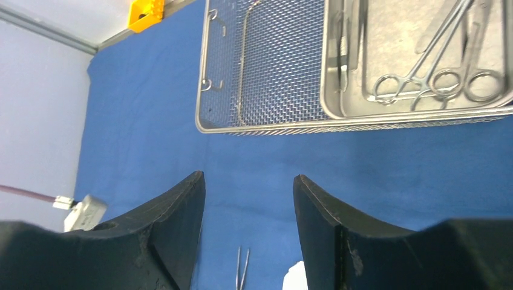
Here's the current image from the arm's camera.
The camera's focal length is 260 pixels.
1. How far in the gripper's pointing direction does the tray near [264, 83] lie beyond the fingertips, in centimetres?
24.1 cm along the approach axis.
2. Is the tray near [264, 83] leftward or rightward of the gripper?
It's right for the tray near [264, 83].
